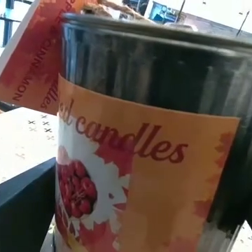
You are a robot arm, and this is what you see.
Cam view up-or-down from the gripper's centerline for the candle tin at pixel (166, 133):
up
